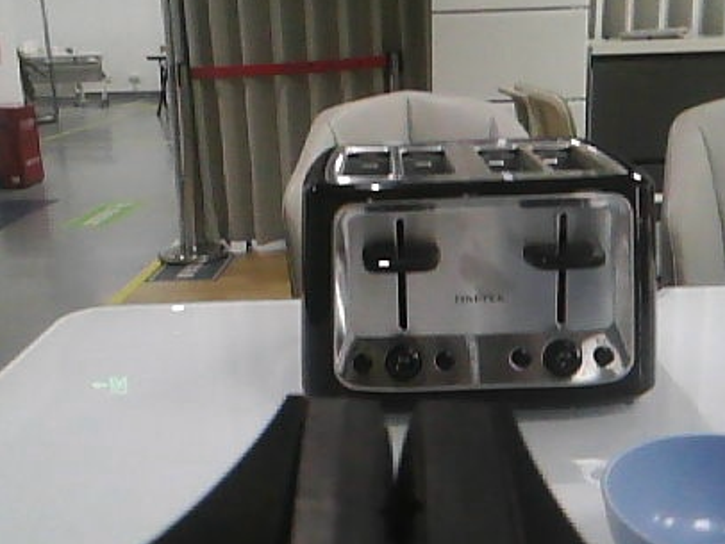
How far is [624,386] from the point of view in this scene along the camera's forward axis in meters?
0.64

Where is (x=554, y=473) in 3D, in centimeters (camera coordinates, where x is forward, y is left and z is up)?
(57.0, -12.6, -13.2)

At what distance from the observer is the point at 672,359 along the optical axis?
2.445ft

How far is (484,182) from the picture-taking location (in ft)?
2.01

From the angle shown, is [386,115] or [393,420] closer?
[393,420]

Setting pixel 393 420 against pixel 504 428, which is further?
pixel 393 420

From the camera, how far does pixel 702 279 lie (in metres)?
1.29

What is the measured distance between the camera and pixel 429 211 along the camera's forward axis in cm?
61.3

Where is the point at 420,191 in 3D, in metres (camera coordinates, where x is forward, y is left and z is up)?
(0.612, -0.041, 0.056)

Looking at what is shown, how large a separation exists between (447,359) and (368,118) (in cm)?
99.9

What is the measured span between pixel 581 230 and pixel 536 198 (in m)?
0.04

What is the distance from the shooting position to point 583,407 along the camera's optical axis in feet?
2.17

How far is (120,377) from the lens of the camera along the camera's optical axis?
2.514 ft

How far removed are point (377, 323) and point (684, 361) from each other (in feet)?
0.94

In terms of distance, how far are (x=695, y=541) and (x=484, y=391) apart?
195 mm

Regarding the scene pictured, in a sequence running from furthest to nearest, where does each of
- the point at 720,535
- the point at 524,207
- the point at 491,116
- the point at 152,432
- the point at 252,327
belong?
1. the point at 491,116
2. the point at 252,327
3. the point at 152,432
4. the point at 524,207
5. the point at 720,535

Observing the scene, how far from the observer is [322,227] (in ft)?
2.04

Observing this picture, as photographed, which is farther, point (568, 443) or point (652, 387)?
point (652, 387)

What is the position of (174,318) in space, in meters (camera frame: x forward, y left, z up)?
(0.916, 0.194, -0.048)

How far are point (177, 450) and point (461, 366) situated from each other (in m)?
0.21

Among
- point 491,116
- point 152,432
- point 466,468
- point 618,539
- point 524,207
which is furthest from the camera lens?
point 491,116

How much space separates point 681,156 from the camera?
134.1cm
